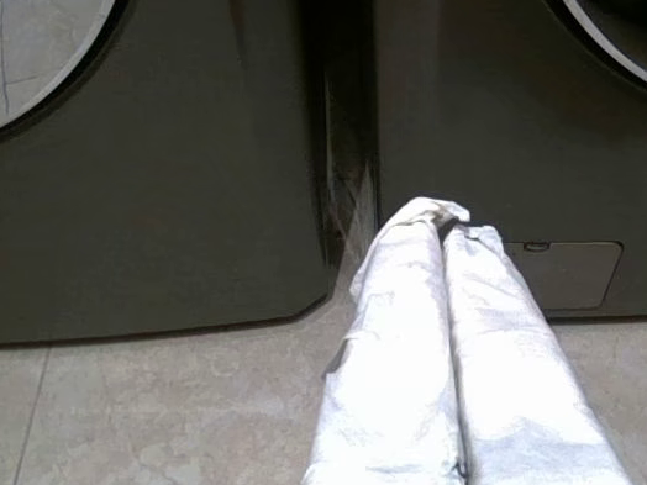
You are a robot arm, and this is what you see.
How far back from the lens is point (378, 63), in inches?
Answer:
24.0
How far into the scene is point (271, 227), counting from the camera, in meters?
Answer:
0.745
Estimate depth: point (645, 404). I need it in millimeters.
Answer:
771
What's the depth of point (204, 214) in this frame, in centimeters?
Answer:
71.8
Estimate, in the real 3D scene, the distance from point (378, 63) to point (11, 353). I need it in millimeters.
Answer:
532
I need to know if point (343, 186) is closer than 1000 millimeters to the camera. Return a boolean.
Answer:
true
